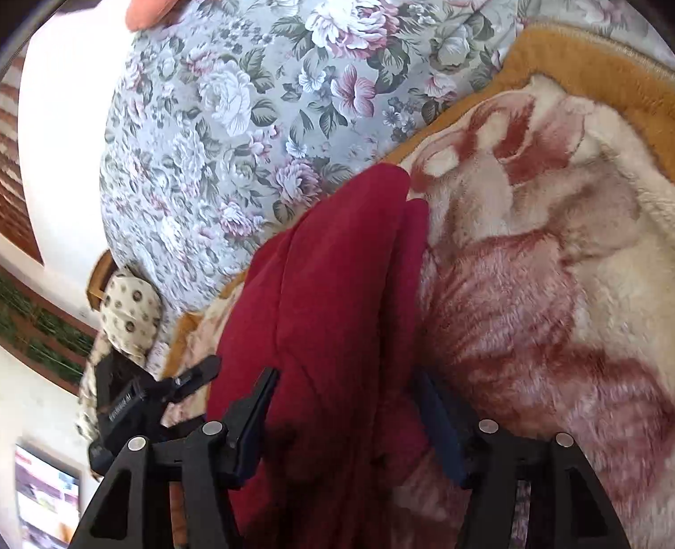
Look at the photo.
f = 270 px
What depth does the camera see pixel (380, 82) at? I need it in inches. Close to 10.1 in.
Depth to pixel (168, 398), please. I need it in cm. Pixel (168, 398) sits about 16.6 cm away.
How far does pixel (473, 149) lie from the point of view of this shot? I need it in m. Approximately 0.169 m.
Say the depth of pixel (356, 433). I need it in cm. About 10.3 cm.
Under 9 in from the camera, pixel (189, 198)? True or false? false
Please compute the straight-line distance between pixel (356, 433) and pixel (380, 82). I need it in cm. They're about 32.8 cm apart.
